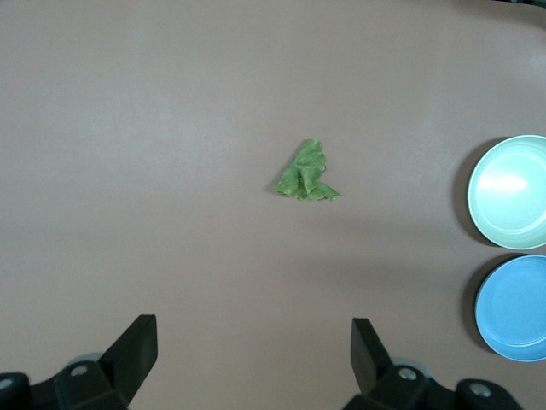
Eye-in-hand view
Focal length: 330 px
Estimate how far from the lens the spot at <399, 345> is.
=> 610 mm
what is distance between the mint plate at <512, 193> and the spot at <33, 225>
=> 845 mm
I want to know how far the mint plate at <512, 193> is from the camera.
=> 575 mm
The blue plate at <514, 308> is how far from the camera?
=> 598 mm
